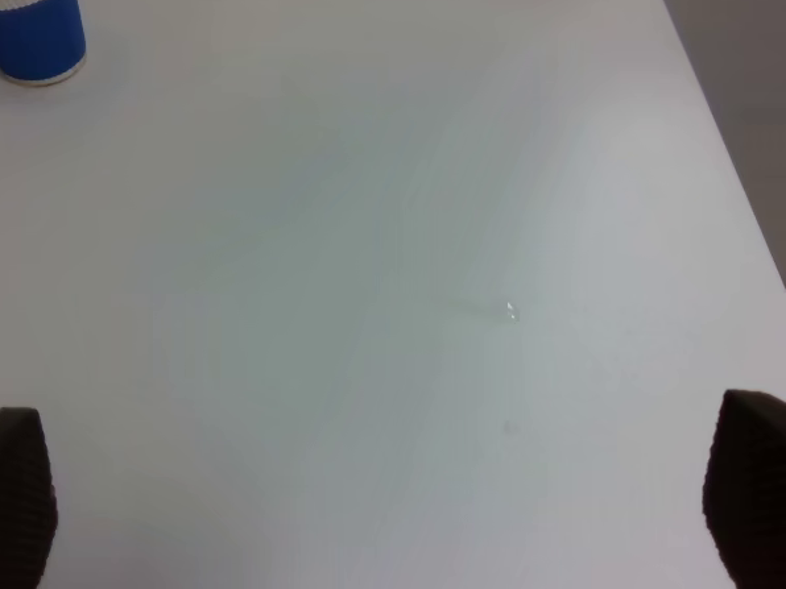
fingertip-to-blue cup located at column 23, row 16 lateral offset = 20.0 cm left
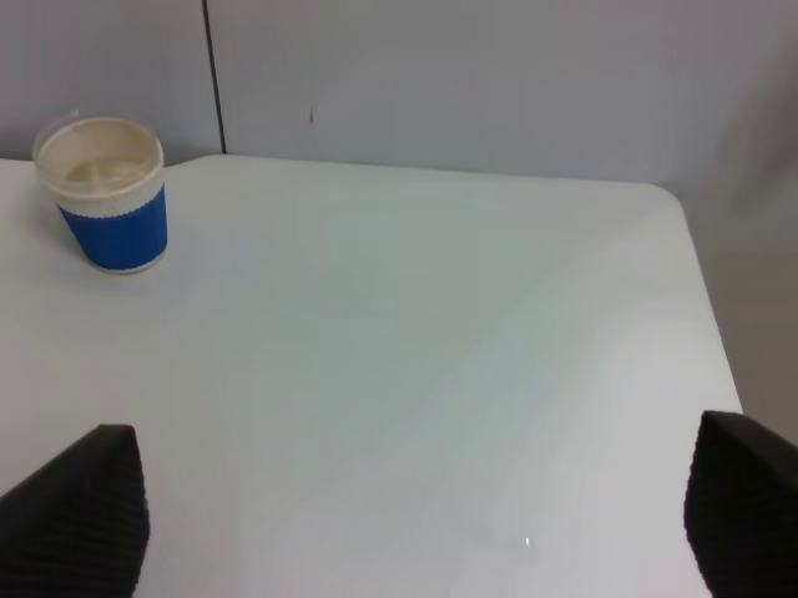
fingertip-to-paper cup located at column 104, row 193 lateral offset = 18.3 cm left
